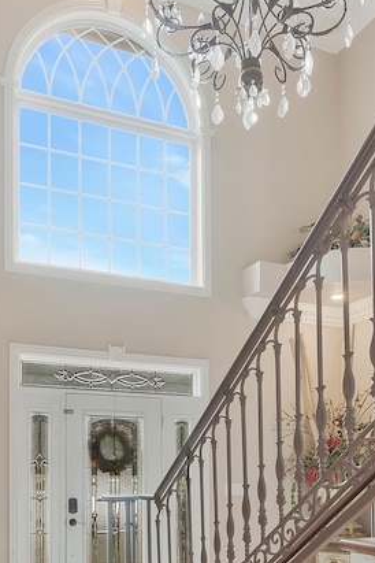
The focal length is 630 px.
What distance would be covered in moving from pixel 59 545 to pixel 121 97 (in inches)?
181

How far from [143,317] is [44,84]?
2519 millimetres

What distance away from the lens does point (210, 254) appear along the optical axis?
22.1ft

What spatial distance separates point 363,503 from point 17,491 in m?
4.11

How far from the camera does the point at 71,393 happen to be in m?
5.74

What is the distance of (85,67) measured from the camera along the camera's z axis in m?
6.82

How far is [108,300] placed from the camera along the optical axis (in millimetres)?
6086

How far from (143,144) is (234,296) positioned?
1884 millimetres

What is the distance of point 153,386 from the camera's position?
6.17m

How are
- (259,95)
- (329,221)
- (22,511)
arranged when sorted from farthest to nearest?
(22,511)
(259,95)
(329,221)

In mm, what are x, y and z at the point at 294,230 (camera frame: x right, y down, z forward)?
(1164, -517, 7334)

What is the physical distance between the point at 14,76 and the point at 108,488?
13.2 feet

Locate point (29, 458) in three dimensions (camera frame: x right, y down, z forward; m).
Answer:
(-1.43, 1.60, 5.42)

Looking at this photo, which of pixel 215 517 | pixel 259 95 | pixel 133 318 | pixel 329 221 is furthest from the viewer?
pixel 133 318

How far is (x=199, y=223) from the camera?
6.87 m

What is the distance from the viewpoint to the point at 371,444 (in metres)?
1.88

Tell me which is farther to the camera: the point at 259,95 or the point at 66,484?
the point at 66,484

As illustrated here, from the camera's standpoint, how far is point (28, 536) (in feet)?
17.1

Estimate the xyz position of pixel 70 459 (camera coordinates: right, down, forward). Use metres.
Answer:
(-1.09, 1.65, 5.59)

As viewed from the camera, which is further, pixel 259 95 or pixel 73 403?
pixel 73 403

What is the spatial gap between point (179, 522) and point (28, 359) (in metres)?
2.99

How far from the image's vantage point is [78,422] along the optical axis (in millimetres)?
5716
